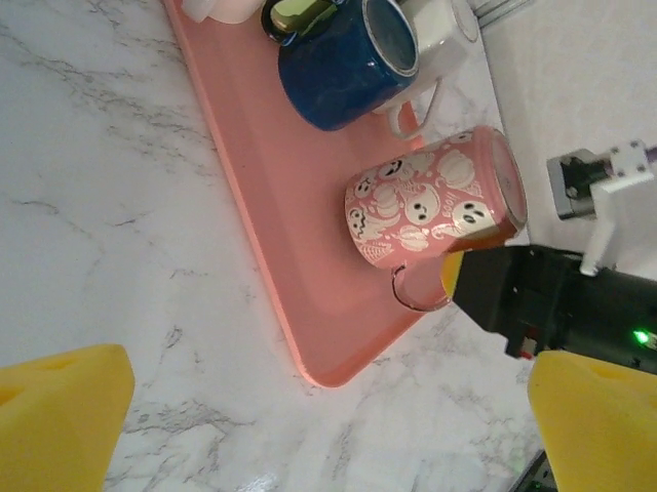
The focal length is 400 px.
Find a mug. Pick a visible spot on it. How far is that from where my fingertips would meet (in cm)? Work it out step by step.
Where the fingertips would meet: pixel (331, 369), depth: about 9.5 cm
Mug: pixel (432, 200), depth: about 28.0 cm
Forward = object depth - fingertip depth = 28.0 - 9.5 = 18.5 cm
Right of the fingertips: about 7.3 cm
Down from the fingertips: about -6.0 cm
Distance = sqrt(forward^2 + right^2 + down^2) = sqrt(18.5^2 + 7.3^2 + (-6.0)^2) = 20.8 cm
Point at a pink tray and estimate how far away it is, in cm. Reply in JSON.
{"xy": [287, 204], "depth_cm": 31.1}
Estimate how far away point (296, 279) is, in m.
0.302
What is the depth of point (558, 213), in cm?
24.5
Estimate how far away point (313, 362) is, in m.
0.297
